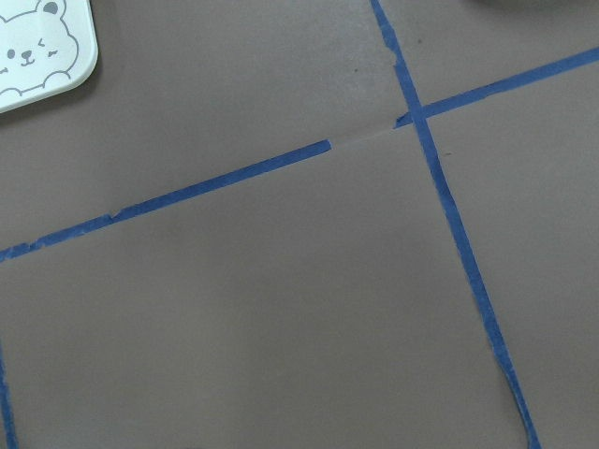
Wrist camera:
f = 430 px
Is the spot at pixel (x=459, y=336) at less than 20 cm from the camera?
nope
